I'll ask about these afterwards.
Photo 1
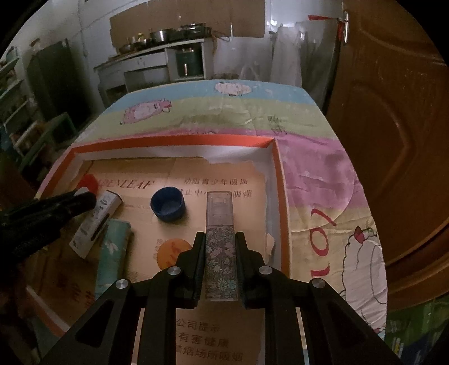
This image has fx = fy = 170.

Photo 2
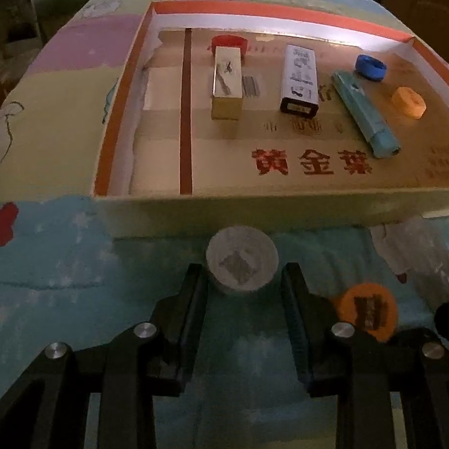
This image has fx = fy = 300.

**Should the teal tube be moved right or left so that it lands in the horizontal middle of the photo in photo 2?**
Left.

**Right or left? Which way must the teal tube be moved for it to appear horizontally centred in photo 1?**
Right.

